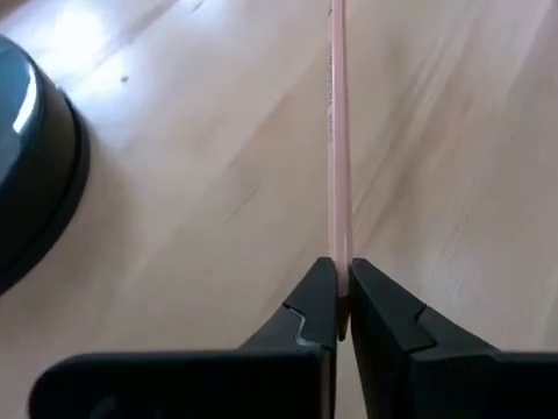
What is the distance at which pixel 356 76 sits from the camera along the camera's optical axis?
174mm

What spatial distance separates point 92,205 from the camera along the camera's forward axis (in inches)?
6.03

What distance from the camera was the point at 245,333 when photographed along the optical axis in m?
0.124

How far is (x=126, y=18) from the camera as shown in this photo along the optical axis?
0.205 meters

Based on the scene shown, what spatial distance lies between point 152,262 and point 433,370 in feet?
0.367

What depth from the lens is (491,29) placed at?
18.3 cm

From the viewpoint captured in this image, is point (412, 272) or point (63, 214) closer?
point (412, 272)

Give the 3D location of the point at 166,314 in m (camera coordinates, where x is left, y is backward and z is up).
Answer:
(0.037, -0.130, -0.035)

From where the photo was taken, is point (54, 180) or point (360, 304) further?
point (54, 180)

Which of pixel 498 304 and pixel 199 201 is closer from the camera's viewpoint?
pixel 498 304

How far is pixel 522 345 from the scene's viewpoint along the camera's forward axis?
4.42 inches

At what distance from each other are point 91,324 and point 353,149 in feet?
0.379

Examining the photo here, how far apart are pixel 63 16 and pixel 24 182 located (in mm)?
121

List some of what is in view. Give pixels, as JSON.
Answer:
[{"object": "thin wooden pencil", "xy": [338, 139]}]

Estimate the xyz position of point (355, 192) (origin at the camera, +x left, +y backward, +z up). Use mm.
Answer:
(-30, -145, 7)

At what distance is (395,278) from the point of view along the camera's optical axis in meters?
0.127

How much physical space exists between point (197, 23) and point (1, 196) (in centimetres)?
12.4

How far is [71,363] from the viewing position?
36 mm
